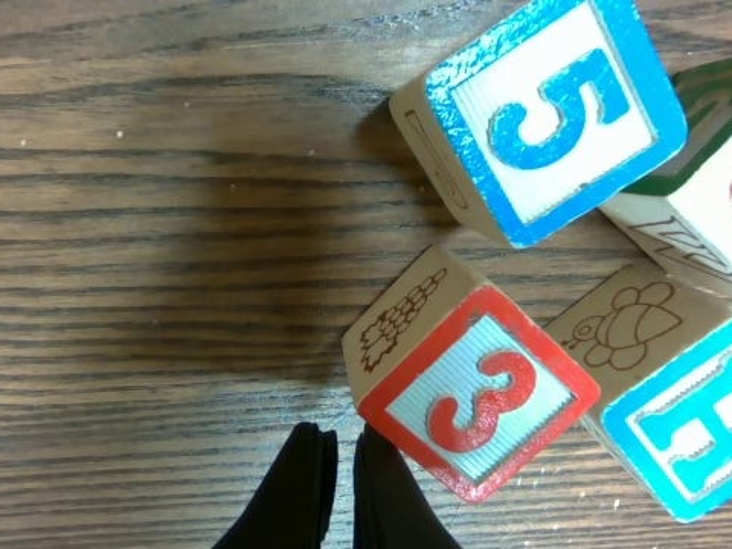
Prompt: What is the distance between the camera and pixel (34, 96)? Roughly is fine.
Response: about 9cm

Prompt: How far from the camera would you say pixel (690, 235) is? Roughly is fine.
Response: about 8cm

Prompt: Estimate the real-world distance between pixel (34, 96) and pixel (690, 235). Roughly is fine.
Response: about 12cm

